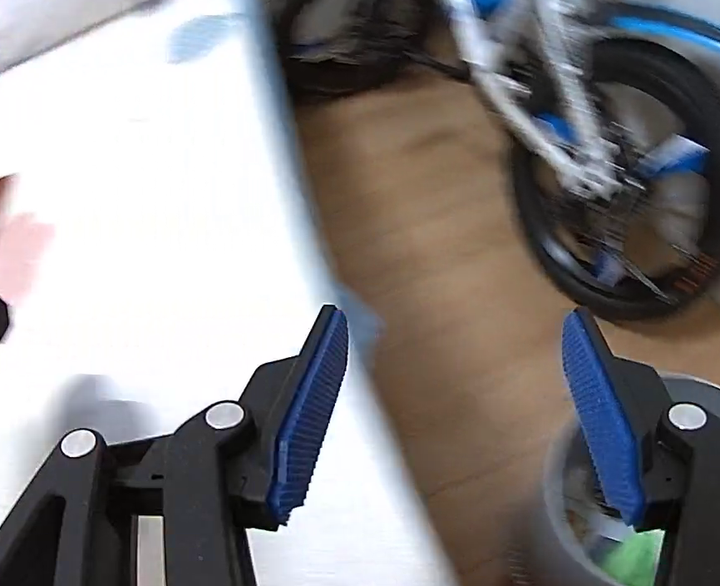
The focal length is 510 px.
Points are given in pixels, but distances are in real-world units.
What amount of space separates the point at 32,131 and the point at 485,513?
770mm

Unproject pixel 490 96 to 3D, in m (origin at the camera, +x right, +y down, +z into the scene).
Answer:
(0.212, -0.322, 0.779)

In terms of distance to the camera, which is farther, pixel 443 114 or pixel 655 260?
pixel 443 114

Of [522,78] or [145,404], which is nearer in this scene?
[145,404]

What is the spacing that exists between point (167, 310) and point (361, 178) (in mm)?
863

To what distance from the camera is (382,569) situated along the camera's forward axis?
179mm

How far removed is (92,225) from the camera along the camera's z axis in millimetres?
377

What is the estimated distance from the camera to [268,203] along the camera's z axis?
32.0cm

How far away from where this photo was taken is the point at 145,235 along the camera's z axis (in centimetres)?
34.4

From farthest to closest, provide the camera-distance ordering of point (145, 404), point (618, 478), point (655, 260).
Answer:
point (655, 260), point (145, 404), point (618, 478)

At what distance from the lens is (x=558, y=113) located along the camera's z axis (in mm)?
709

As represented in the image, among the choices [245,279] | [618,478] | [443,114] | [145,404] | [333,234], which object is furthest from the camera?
[443,114]

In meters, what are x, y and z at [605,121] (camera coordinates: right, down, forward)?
(0.330, -0.226, 0.607)

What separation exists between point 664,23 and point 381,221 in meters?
0.651

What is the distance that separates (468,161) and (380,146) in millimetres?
217

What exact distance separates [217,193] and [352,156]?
0.846 metres

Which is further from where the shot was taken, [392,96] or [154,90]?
[392,96]

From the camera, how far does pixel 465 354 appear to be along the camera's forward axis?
0.800m

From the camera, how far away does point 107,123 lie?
0.490m

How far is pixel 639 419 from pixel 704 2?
67.8 cm

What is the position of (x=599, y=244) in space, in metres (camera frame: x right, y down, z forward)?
(0.365, -0.066, 0.722)

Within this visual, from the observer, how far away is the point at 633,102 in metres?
0.649

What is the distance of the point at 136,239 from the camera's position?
345mm
